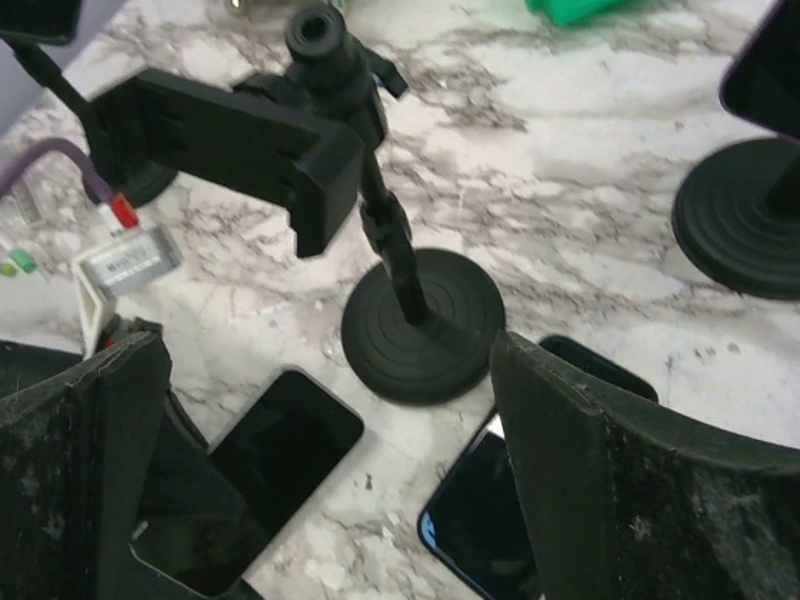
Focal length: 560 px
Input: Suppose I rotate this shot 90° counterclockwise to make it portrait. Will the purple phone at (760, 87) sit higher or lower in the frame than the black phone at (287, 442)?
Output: higher
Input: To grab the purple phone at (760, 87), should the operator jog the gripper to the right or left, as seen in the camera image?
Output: right
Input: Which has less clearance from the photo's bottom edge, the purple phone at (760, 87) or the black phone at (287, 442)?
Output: the black phone
